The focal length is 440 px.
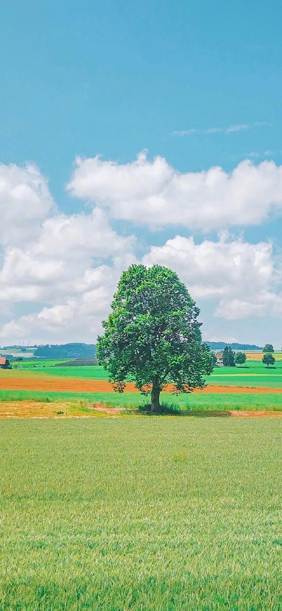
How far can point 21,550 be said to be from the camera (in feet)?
23.1

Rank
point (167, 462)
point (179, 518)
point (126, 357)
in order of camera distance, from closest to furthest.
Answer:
point (179, 518), point (167, 462), point (126, 357)

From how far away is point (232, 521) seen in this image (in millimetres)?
9016

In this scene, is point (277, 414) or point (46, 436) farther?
point (277, 414)

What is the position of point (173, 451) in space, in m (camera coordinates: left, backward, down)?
(-1.44, -19.44, 6.40)

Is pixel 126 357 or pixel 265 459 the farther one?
pixel 126 357

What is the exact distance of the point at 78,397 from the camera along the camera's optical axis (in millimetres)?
55312

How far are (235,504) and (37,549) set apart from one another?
537 cm

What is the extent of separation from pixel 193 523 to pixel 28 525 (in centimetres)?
324

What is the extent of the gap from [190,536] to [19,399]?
46275mm

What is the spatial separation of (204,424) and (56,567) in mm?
26991

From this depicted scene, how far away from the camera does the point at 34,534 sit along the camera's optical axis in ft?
25.8

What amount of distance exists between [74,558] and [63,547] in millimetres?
605

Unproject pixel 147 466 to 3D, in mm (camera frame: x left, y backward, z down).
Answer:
(-232, -15453, 5610)

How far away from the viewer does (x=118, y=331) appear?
136 ft

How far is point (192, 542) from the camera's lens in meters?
7.52

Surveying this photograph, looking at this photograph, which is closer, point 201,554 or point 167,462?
point 201,554

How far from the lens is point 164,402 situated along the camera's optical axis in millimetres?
48094

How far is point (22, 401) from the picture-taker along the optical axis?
1954 inches

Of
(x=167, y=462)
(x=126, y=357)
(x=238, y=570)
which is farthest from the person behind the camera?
(x=126, y=357)

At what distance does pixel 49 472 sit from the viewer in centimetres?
1432

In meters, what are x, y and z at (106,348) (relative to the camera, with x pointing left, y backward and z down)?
(3.33, -42.31, 4.07)

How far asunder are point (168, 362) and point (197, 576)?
33.9m
